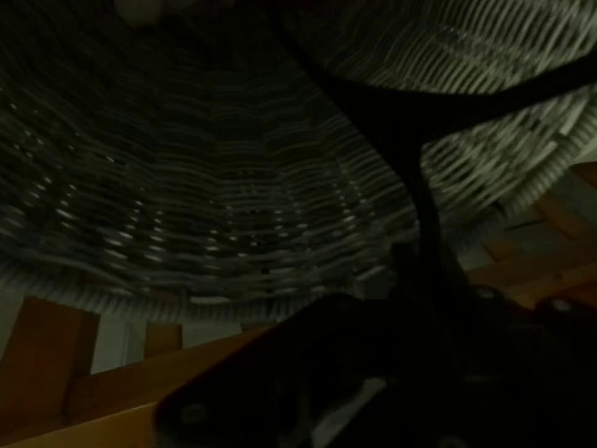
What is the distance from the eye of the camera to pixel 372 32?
31.2cm

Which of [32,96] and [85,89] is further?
[85,89]

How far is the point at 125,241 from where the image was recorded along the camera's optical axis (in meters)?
0.188

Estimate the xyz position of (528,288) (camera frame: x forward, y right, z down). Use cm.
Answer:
(45.5, 23.9, 6.7)

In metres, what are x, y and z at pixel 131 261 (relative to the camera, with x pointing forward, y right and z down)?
(0.183, -0.064, 0.014)

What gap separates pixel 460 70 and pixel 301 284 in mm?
143

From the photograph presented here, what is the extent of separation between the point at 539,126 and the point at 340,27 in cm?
19.6

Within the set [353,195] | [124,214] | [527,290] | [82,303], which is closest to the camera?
[82,303]

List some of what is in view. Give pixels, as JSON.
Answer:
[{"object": "thin black hanger", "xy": [398, 117]}]

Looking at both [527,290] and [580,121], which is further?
[527,290]

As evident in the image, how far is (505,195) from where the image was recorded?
19.6 cm

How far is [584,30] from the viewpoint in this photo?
0.604 ft

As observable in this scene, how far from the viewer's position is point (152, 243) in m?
0.194

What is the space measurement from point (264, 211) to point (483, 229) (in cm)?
10.6

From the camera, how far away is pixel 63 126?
0.695ft

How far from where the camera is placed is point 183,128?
274 millimetres

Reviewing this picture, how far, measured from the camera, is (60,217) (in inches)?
7.05

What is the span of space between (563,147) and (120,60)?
0.252 m
